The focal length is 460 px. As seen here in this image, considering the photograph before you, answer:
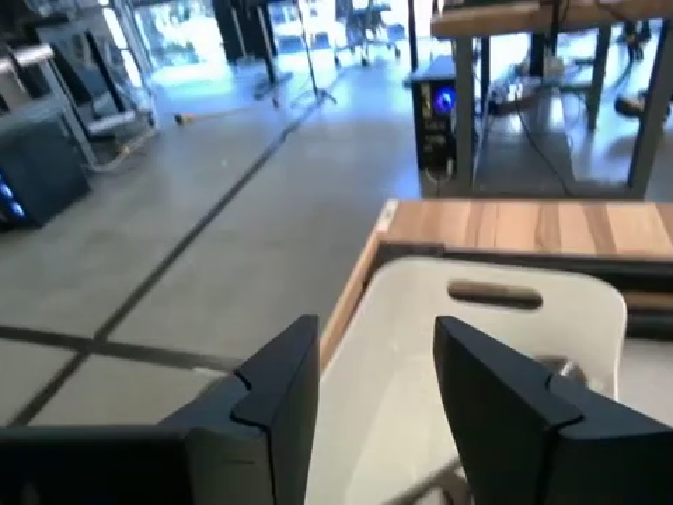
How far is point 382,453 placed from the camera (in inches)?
10.26

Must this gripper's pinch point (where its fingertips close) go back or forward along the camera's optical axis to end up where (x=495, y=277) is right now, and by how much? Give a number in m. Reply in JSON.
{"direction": "forward", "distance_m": 0.146}

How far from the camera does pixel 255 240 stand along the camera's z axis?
205.8cm

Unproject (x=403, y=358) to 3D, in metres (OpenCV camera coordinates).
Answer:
(0.044, 0.071, 0.302)

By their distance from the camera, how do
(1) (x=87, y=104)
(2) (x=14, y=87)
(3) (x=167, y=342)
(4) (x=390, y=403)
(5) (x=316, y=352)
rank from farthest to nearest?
(1) (x=87, y=104)
(2) (x=14, y=87)
(3) (x=167, y=342)
(4) (x=390, y=403)
(5) (x=316, y=352)

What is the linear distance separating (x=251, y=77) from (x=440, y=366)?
4.405 m

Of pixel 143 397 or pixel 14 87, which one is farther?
pixel 14 87

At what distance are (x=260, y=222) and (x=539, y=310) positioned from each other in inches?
79.33

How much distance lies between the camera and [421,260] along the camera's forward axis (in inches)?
10.61

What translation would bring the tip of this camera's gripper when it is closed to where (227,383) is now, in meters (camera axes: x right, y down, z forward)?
(-0.027, 0.001, -0.038)

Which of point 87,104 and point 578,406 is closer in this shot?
point 578,406

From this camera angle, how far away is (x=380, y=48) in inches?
172.47

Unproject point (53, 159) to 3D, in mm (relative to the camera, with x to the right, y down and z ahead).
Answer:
(-1675, -553, 2669)

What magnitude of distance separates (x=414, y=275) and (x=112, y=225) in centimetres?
254.4

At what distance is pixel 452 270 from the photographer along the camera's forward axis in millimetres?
265

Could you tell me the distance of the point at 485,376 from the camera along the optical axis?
7.8 centimetres

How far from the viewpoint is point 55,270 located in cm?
216.1

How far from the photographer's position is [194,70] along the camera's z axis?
4.139 m

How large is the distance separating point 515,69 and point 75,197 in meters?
2.868

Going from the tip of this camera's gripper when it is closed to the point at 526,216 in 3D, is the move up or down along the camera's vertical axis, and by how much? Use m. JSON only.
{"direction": "up", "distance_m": 0.054}

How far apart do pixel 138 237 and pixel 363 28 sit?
2.911m

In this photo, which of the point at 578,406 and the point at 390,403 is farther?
the point at 390,403

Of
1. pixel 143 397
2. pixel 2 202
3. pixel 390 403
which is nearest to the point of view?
pixel 390 403

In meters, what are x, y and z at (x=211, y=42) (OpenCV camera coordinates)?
(-1.106, -1.847, 3.994)

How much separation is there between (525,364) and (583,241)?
1.154 ft

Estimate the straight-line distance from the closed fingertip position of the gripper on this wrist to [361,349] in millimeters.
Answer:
140

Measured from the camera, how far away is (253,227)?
2161 millimetres
